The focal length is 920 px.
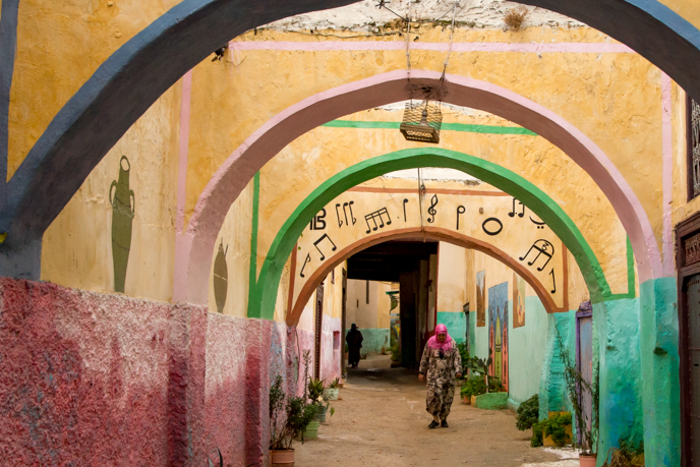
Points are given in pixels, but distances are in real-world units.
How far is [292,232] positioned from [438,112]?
2230mm

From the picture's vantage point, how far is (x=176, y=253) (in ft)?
22.1

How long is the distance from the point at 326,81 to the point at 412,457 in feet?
17.6

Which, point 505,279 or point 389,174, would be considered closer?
point 389,174

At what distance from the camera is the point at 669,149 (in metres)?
6.94

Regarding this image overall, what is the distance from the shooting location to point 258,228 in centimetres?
945

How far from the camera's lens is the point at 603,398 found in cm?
842

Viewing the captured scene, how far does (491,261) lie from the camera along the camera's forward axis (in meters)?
19.6

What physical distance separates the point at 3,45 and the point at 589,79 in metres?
4.90

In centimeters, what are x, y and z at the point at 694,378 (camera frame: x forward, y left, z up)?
(618, -239, -101)

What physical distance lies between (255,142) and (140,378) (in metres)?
2.40

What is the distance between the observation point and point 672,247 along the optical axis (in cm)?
670

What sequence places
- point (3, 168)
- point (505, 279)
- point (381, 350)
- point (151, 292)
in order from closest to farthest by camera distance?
point (3, 168) < point (151, 292) < point (505, 279) < point (381, 350)

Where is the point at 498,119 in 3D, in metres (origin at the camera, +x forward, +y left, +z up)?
(9.17, -1.49, 1.15)

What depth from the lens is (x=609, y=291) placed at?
28.1 ft

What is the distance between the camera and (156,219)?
20.3 ft

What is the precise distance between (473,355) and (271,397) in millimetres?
13220

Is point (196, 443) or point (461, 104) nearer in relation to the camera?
point (196, 443)

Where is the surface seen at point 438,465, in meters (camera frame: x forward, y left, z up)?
(10.31, -1.00, -2.62)

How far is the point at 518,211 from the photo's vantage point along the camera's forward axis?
1196 centimetres

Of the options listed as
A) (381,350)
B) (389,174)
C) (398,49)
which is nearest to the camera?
(398,49)

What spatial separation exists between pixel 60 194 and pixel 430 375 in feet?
34.5

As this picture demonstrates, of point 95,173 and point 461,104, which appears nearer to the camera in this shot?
point 95,173
